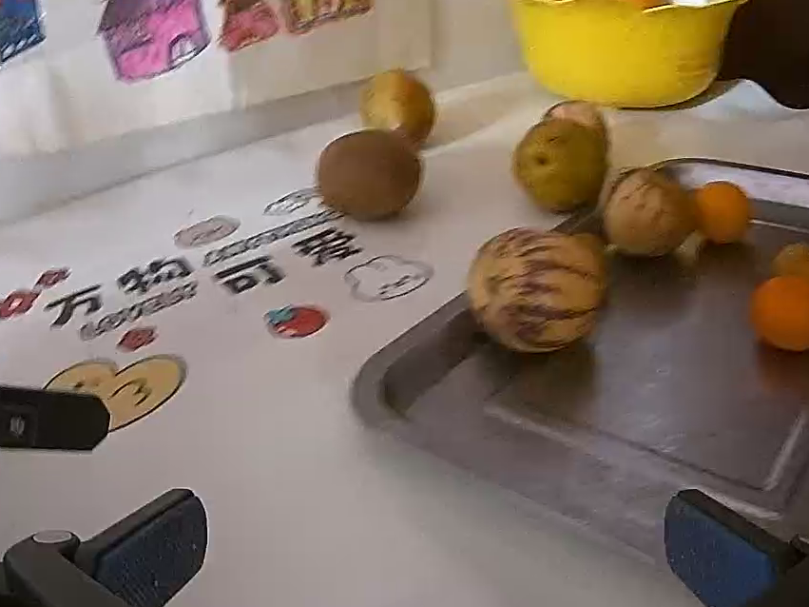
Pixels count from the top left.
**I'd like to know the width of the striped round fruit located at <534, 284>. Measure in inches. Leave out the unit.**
2.1

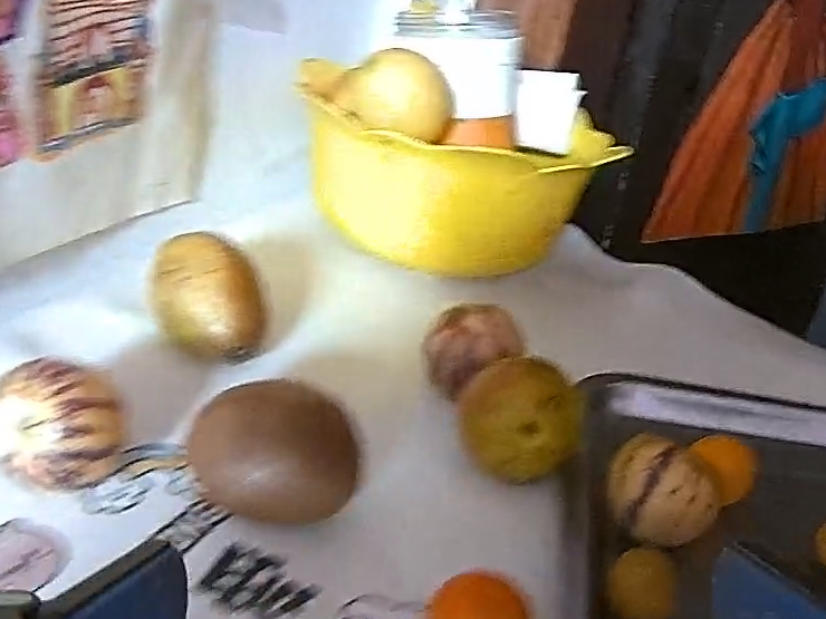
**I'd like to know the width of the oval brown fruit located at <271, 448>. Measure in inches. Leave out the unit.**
2.4

